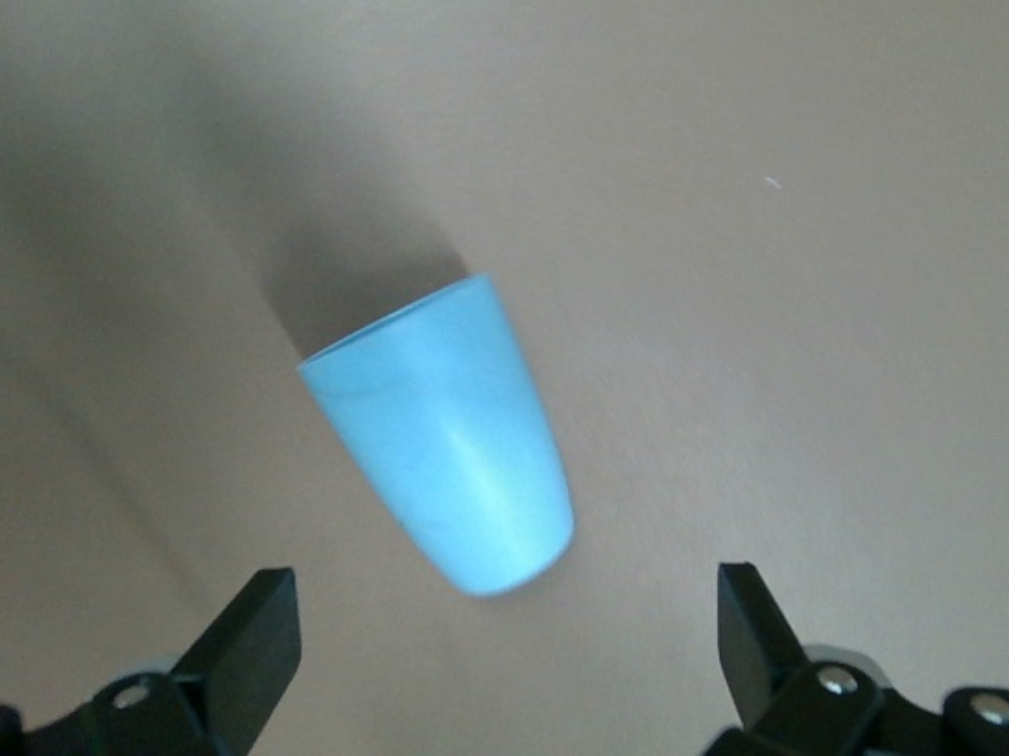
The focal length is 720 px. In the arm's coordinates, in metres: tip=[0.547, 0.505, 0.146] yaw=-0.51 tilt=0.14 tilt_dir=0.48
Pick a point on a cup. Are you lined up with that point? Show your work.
Cup: pixel (447, 432)
Spot straight below the gripper: (503, 481)
Gap right in the image ≈ -0.019 m
Gap up in the image ≈ 0.020 m
Image right, in the arm's axes = (cos(yaw), sin(yaw)) = (cos(-0.51), sin(-0.51)) = (0.873, -0.488)
Image up, in the arm's axes = (-sin(yaw), cos(yaw)) = (0.488, 0.873)
Move = gap right × image right + gap up × image up = -0.019 × (0.873, -0.488) + 0.020 × (0.488, 0.873) = (-0.007, 0.027) m
New position = tip + move = (0.547, 0.505) + (-0.007, 0.027) = (0.540, 0.532) m
Distance to move = √((-0.007)² + 0.027²) = 0.028 m
Lined up (within 0.02 m)? 0.028 ≥ 0.02, so no
